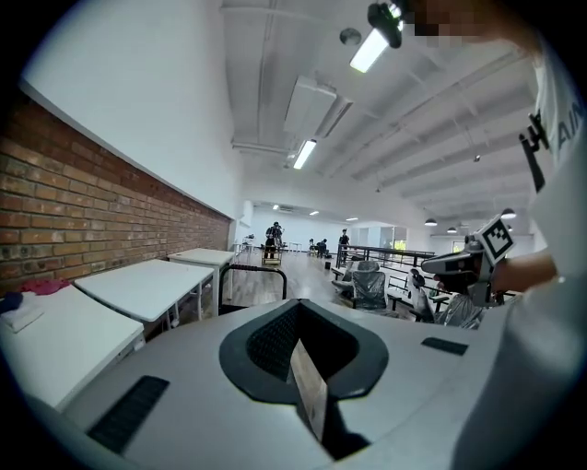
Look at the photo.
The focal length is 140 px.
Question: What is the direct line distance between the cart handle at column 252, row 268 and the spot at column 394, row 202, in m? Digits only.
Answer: 6.05

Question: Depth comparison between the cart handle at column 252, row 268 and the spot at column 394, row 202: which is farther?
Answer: spot at column 394, row 202

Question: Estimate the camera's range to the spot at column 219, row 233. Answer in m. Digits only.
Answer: 2.99

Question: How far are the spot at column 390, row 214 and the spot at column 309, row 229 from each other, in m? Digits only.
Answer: 3.32

